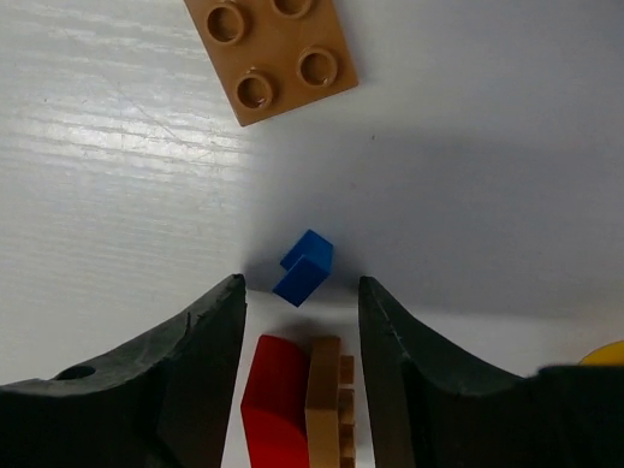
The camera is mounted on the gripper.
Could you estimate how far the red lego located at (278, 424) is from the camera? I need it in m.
0.141m from the camera.
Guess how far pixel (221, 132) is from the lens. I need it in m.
Approximately 0.129m.
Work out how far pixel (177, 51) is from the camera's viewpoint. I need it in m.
The camera is 0.119m from pixel (177, 51).
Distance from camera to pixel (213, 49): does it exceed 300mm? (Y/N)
N
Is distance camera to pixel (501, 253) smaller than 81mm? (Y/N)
N
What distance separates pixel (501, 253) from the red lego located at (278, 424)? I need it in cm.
Close to 8.4cm.
